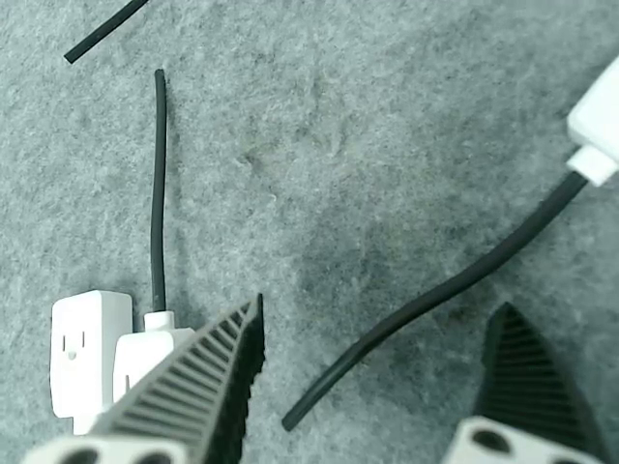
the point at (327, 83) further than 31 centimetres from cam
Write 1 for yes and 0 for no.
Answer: 0
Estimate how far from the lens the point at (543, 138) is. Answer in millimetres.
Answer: 130 millimetres
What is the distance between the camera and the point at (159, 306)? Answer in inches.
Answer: 6.2 inches
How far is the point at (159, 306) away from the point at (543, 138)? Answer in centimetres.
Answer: 13.6 centimetres
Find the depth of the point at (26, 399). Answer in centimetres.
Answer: 18.3 centimetres
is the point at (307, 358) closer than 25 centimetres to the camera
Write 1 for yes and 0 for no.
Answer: 1
